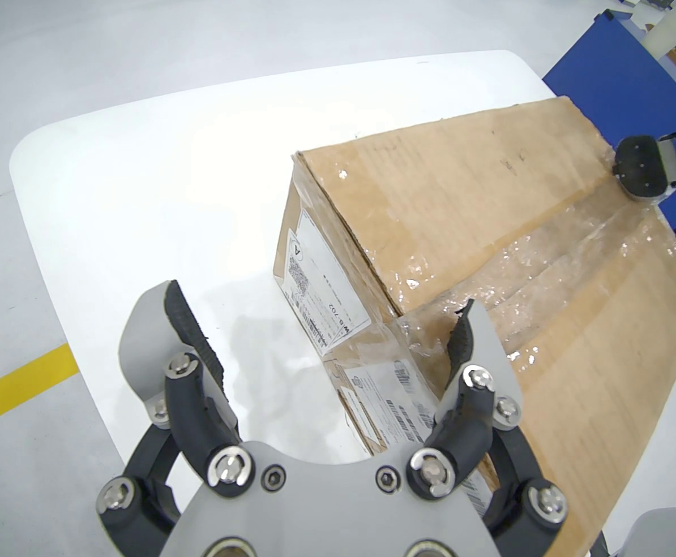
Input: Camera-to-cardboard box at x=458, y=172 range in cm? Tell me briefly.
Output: Maybe 16.7 cm.
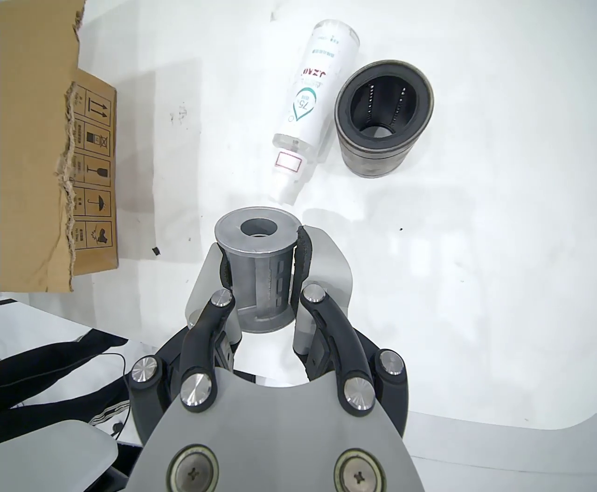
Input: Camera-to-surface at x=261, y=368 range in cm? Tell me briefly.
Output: Maybe 23.0 cm.
